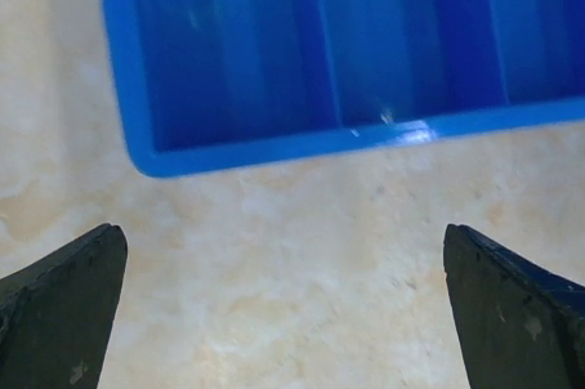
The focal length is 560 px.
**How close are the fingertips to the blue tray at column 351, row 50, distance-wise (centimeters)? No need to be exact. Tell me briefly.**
Around 19 centimeters to the blue tray at column 351, row 50.

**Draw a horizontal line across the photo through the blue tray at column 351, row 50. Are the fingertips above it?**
No.

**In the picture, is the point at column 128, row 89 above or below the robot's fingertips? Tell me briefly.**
The point at column 128, row 89 appears above the robot's fingertips in the picture.

